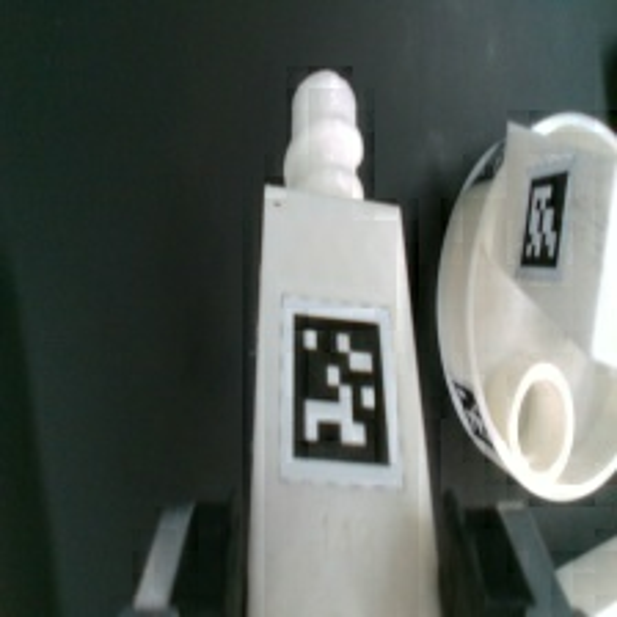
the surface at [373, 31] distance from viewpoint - 212 mm
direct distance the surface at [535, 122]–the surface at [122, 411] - 220 mm
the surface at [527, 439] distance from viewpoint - 213 mm
